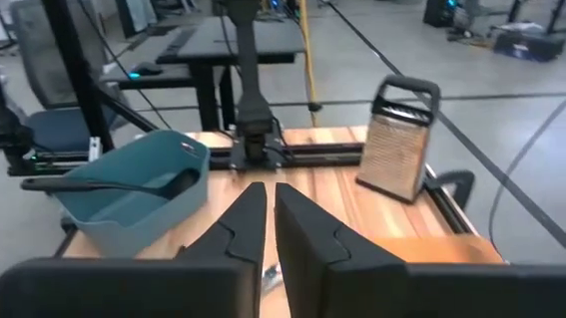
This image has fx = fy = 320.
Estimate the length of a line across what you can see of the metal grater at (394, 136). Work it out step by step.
True span ≈ 10.7 cm
Edges: (369, 131), (427, 144)
Span in pixels = √((427 − 369)² + (144 − 131)²) = 59 px
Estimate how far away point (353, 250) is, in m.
0.062
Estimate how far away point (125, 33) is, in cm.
509.0
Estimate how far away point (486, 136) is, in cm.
236.8
